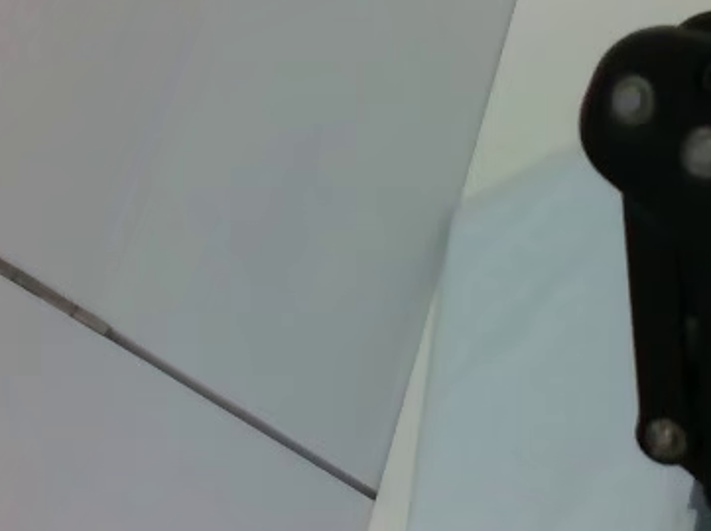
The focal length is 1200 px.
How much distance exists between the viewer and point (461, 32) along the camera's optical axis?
1.667 feet

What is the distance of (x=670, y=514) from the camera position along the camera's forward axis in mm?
348

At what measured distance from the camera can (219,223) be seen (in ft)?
1.359

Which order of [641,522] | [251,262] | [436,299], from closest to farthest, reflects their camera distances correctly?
[641,522] < [251,262] < [436,299]

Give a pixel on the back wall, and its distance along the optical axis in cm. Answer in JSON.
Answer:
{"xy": [83, 105], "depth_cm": 38.7}

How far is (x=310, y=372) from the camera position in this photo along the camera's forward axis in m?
0.430

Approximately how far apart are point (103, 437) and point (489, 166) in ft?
0.660

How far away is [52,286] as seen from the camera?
0.371 metres

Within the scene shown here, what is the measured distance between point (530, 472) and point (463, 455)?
1.32 inches

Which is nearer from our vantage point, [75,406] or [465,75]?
[75,406]

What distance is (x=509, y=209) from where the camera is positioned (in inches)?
18.42

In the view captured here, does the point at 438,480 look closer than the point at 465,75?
Yes

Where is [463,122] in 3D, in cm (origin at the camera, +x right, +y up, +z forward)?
(4.5, 6.0, 50.2)

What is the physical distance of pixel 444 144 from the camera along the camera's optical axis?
0.491 metres

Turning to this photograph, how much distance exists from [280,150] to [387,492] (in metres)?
0.132

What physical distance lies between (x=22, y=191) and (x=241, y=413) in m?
0.105

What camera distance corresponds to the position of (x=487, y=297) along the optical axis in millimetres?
453

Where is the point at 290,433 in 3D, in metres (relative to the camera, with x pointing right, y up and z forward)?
(-0.023, -0.059, 0.420)
